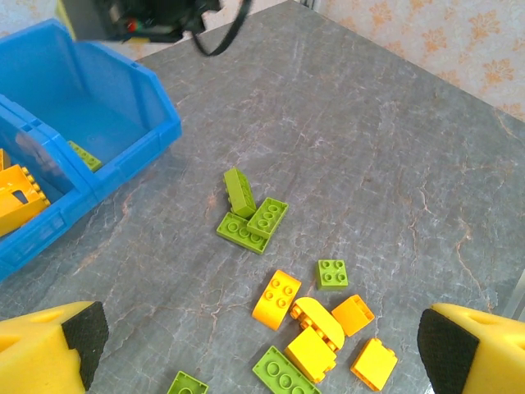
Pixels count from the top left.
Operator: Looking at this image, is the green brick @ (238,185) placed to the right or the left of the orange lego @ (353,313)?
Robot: left
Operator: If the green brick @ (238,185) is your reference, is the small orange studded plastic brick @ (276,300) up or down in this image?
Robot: down
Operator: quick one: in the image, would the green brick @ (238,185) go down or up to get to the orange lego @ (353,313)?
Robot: down
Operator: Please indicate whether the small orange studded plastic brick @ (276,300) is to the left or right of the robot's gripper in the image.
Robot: right
